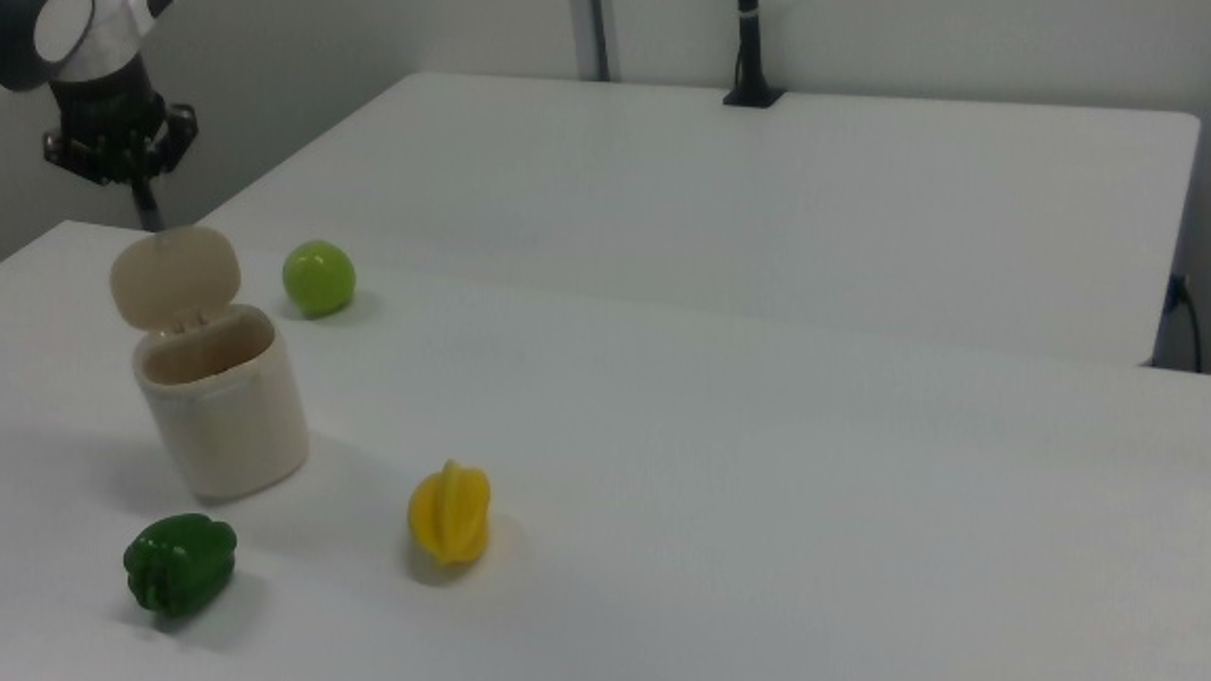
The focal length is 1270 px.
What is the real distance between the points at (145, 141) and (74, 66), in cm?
12.4
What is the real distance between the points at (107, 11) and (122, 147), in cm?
15.8
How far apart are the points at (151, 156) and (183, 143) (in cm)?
3.9
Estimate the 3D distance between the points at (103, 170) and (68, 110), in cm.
8.8
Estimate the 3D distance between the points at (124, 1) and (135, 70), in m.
0.06
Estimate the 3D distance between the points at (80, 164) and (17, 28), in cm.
25.5
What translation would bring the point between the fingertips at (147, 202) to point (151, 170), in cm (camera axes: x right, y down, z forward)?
1.8, -2.2, -4.4
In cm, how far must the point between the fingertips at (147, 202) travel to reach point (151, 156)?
5.5
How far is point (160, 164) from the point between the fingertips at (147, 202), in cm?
6.0
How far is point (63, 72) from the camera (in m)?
0.97
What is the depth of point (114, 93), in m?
1.01
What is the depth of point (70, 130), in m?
1.05
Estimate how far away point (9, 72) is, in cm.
85.6
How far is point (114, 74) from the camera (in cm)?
100.5
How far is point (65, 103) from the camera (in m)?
1.02
